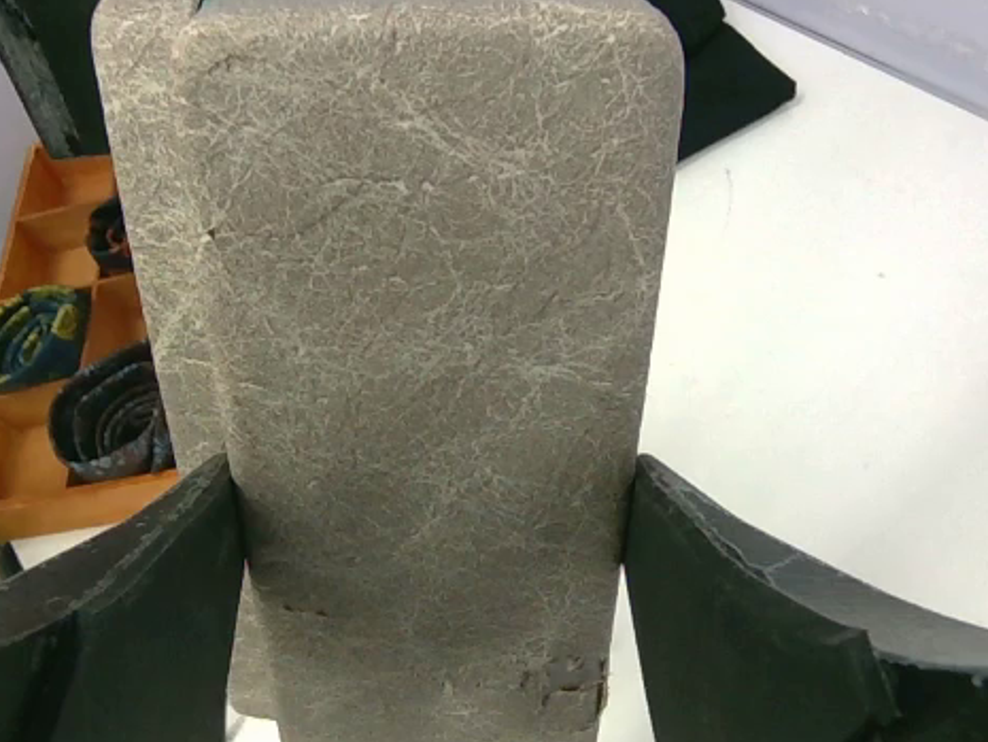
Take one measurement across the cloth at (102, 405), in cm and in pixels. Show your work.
Actual size ~ 7.3 cm
Opposite edges: (93, 364), (119, 476)
Size in the image = sqrt((119 - 93)**2 + (476 - 364)**2) = 115 px
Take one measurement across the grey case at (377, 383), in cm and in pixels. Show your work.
Actual size ~ 7.9 cm
Opposite edges: (158, 364), (641, 408)
Size in the image = sqrt((641 - 158)**2 + (408 - 364)**2) = 485 px
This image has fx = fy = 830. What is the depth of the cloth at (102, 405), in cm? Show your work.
Depth = focal length * actual size / size in the image = 830 * 7.3 / 115 = 52.7 cm
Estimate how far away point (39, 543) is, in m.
0.555
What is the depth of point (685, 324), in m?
0.540
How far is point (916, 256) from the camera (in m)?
0.529
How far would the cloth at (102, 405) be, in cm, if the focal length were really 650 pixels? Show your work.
Depth = focal length * actual size / size in the image = 650 * 7.3 / 115 = 41.3 cm
